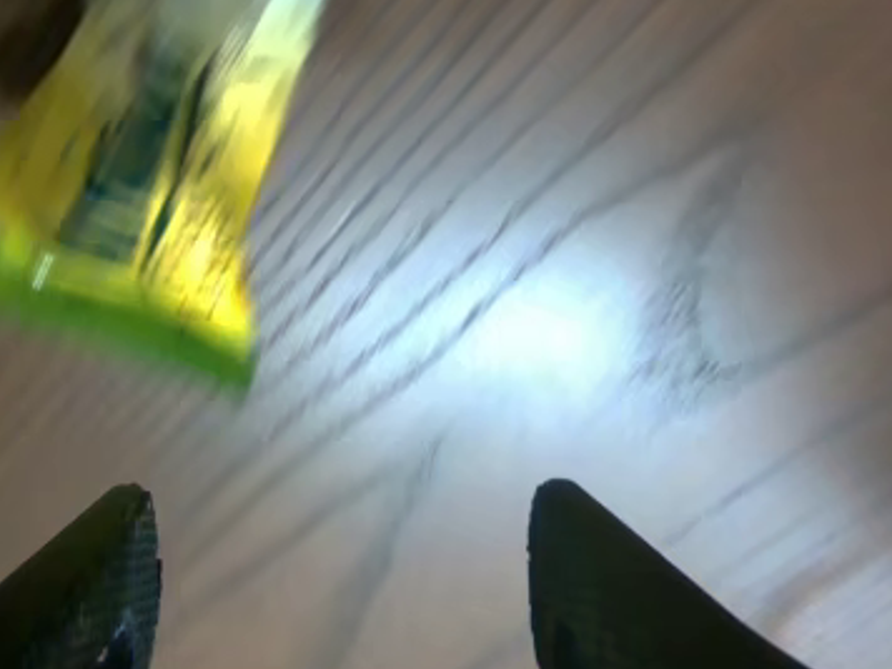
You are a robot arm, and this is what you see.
* **the packet separation from fingertips:** 5.2 cm.
